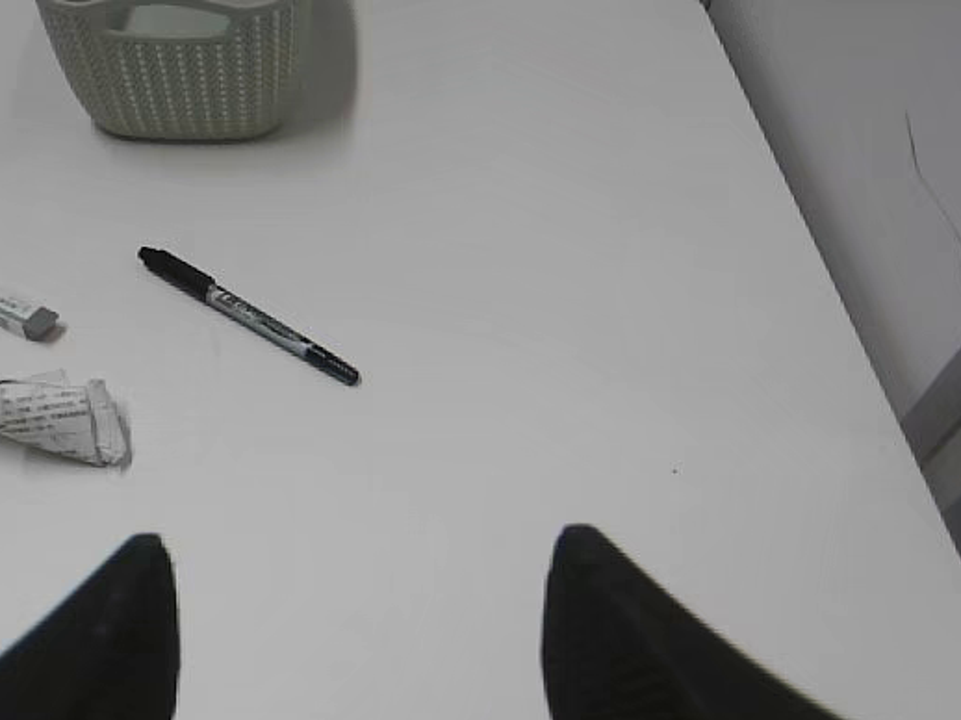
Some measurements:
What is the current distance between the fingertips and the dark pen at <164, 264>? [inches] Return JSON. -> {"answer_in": 14.9}
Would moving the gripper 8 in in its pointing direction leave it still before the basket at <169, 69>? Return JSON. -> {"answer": true}
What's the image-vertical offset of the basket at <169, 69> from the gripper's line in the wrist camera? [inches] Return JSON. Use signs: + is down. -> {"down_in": -1.5}
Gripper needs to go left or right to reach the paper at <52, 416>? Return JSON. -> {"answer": "left"}
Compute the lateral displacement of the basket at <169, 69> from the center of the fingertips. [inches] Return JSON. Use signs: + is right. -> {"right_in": -3.8}
